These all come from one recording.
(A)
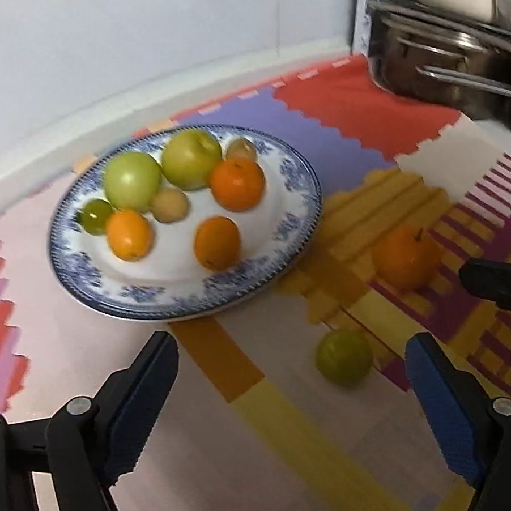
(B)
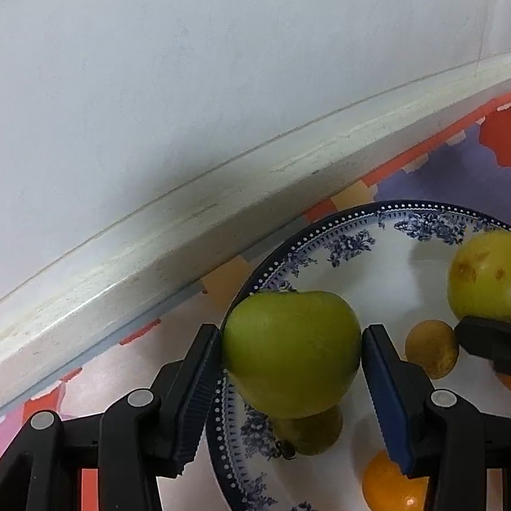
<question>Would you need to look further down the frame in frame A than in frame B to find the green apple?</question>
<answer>no</answer>
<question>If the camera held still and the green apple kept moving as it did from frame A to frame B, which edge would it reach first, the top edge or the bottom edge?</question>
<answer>the bottom edge</answer>
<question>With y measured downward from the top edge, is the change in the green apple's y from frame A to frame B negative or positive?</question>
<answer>positive</answer>
